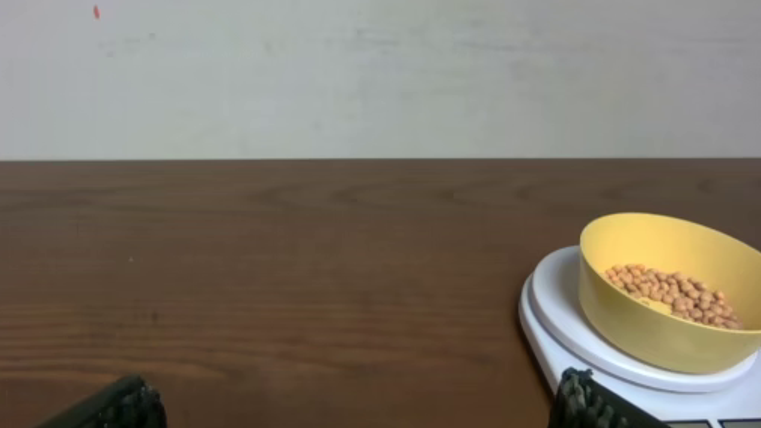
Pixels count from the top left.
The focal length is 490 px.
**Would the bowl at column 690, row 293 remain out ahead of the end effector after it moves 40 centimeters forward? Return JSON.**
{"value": false}

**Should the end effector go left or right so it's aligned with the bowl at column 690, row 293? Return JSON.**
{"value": "right"}

